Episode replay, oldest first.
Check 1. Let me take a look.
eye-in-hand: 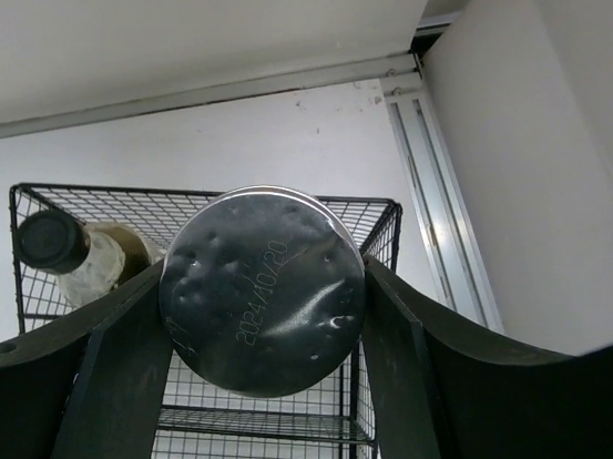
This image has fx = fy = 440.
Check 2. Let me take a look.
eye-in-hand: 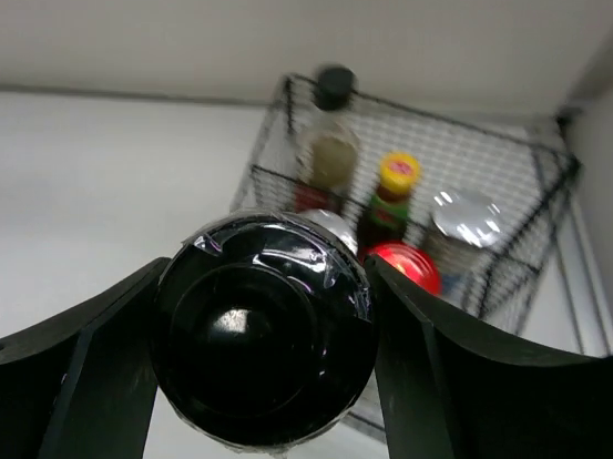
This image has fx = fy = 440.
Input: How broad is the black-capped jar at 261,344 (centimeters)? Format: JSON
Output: {"value_cm": 5.7}
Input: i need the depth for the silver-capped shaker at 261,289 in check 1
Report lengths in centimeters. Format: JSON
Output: {"value_cm": 11.7}
